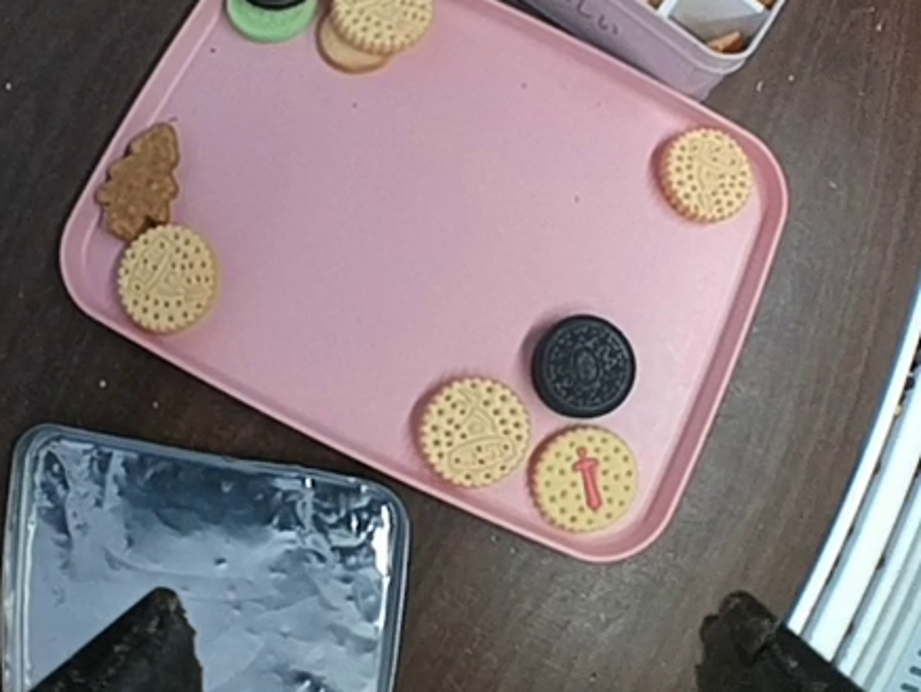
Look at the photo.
the on-screen vertical direction for getting the pink tray at (x=403, y=218) to the silver tray at (x=281, y=560) is down
Best lateral move for the gripper to clear the silver tray at (x=281, y=560): right.
As viewed by the camera, the pink tray at (x=403, y=218) sits, relative to the gripper fingers, on the left.
